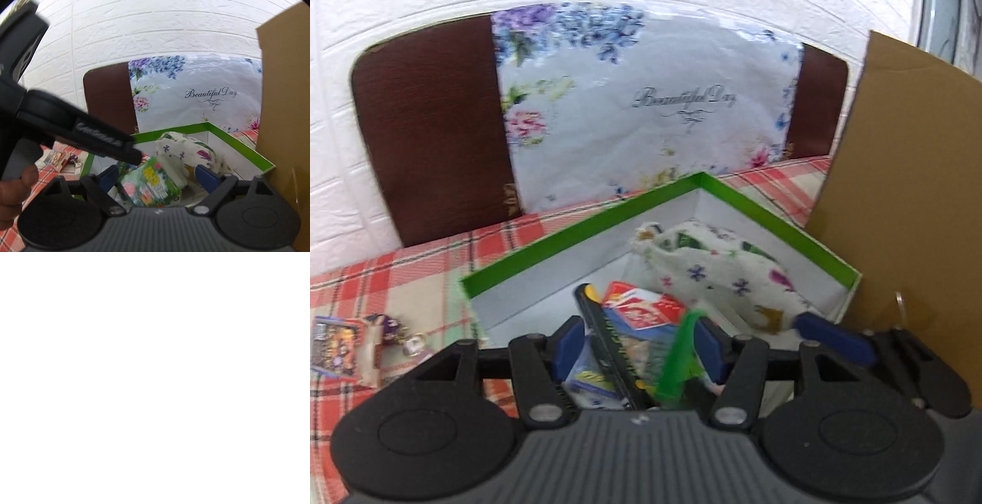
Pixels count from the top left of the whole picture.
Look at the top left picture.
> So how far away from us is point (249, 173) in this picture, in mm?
212 millimeters.
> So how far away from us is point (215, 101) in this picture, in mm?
416 millimeters.
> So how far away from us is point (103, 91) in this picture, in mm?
422 millimeters.
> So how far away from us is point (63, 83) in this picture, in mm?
428 millimeters.
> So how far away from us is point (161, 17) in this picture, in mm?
347 millimeters.
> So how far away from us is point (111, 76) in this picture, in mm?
405 millimeters.
